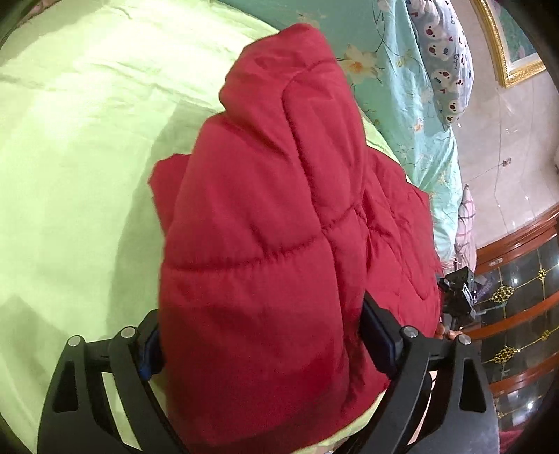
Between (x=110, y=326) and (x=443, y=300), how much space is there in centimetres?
51.4

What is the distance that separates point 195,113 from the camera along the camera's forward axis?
0.16 metres

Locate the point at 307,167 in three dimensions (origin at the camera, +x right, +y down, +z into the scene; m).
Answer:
(0.014, -0.024, 0.079)

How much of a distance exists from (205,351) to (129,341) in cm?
3.2

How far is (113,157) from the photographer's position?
10.5 cm

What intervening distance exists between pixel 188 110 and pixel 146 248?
4.91 inches

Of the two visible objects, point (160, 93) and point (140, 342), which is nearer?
point (140, 342)

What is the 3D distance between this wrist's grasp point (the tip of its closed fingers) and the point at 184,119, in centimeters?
14.7

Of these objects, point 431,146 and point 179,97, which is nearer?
point 179,97

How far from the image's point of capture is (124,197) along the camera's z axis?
106 mm

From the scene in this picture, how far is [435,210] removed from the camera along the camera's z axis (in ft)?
2.70

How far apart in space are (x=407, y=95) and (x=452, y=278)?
46.8cm

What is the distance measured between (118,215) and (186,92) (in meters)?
0.14

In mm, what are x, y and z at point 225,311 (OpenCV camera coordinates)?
(-14, 26, 64)

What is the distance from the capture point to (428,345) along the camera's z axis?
2.22 inches

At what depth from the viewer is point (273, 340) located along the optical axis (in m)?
0.06

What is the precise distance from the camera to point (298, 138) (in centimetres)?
7.8

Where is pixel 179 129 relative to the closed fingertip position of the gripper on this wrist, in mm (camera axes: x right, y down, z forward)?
(-72, -113, 16)

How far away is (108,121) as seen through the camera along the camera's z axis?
0.355 feet

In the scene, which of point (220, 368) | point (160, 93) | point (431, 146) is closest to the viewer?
point (220, 368)

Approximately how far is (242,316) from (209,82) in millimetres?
230

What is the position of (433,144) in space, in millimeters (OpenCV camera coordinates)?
(628, -326, 608)

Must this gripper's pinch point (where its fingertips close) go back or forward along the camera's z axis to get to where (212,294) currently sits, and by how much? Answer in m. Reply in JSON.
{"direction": "back", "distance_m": 0.066}

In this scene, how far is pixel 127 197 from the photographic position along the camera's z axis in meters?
0.11

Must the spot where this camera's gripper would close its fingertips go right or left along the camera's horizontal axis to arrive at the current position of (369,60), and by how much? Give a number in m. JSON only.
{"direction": "right", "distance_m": 0.220}

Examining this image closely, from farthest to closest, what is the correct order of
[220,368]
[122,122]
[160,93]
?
1. [160,93]
2. [122,122]
3. [220,368]

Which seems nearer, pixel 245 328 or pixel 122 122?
pixel 245 328
